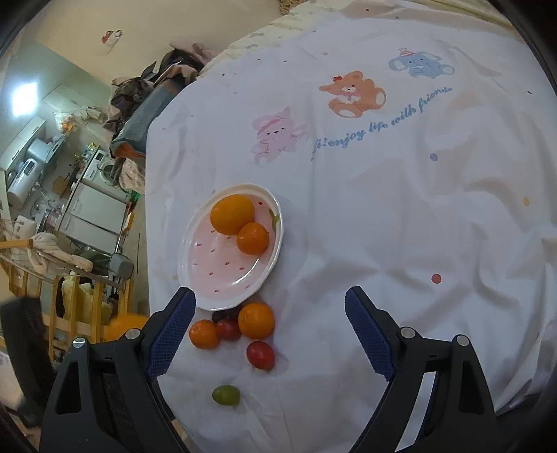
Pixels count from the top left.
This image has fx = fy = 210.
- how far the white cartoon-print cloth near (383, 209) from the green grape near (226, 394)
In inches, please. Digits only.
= 11.0
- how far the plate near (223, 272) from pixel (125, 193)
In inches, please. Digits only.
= 110.1
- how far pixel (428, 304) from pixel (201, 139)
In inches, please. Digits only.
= 22.4
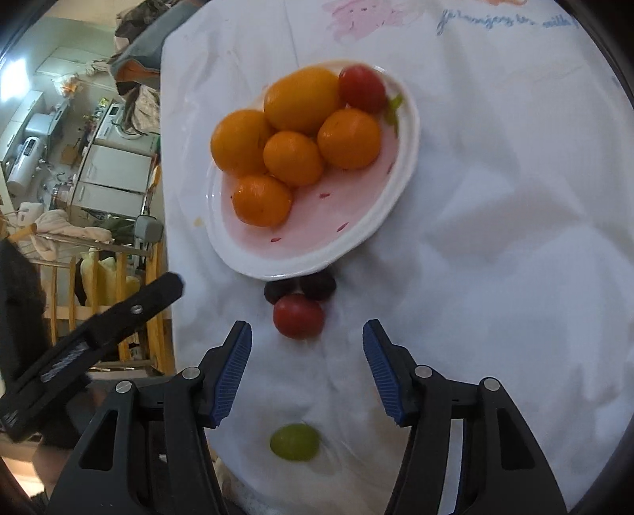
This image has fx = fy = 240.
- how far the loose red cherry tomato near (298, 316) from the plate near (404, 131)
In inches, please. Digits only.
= 5.2
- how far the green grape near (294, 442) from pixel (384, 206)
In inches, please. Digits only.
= 6.1
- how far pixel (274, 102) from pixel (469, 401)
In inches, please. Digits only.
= 8.1
